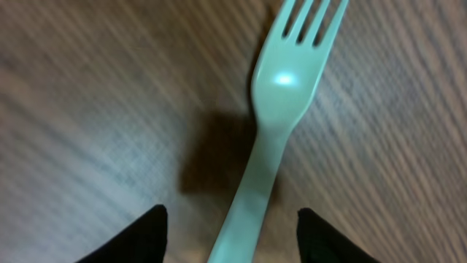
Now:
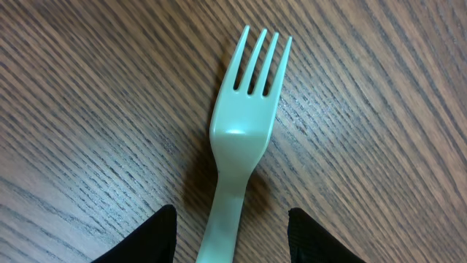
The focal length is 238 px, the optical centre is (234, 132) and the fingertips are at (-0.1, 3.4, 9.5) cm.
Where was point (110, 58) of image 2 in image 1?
out of view
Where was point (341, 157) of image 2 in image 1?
[386, 123]
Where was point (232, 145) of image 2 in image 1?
[275, 96]
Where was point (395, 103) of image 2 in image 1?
[454, 66]
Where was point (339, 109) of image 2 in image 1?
[391, 69]
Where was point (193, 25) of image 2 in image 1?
out of view
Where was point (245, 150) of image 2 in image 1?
[288, 102]
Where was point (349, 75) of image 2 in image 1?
[408, 31]
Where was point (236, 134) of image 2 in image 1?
[280, 84]
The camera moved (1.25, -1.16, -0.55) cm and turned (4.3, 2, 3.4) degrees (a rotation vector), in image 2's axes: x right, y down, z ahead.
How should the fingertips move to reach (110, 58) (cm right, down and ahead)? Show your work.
Same point in image 1: out of view, so can't triangulate
Estimated depth ≈ 9.2 cm
Right of the camera = (x − centre x) × depth ÷ focal length = (110 − 234) × 9.2 ÷ 238 = -4.8 cm
Down from the camera = (y − centre y) × depth ÷ focal length = (58 − 132) × 9.2 ÷ 238 = -2.9 cm
Offset = (right, down, depth) − fingertips = (-4.8, -2.9, 9.2) − (-0.1, 3.4, 9.5) = (-4.7, -6.3, -0.3) cm
Would the fingertips close on that exact spot? no
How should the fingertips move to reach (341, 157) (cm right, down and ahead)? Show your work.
Same point in image 1: (386, 123)
Lens distortion: small
Without the rotation = (386, 123) rotated by (-4.3, -2, -3.4) degrees = (374, 132)
Shift in x = 374 − 341 = 33 px
Pixels from centre = 374 − 234 = 140 px
Depth = (focal length × move right − pixels from centre × move ahead) ÷ shift = (238 × 1.25 − 140 × (-0.55)) ÷ 33 = (297.5 − (-77)) ÷ 33 = 374.5 ÷ 33 = 11.3 cm
Right of the camera = (x − centre x) × depth ÷ focal length = (341 − 234) × 11.3 ÷ 238 = 5.1 cm
Down from the camera = (y − centre y) × depth ÷ focal length = (157 − 132) × 11.3 ÷ 238 = 1.2 cm
Offset = (right, down, depth) − fingertips = (5.1, 1.2, 11.3) − (-0.1, 3.4, 9.5) = (5.2, -2.2, 1.8) cm
Would the fingertips close on that exact spot? no
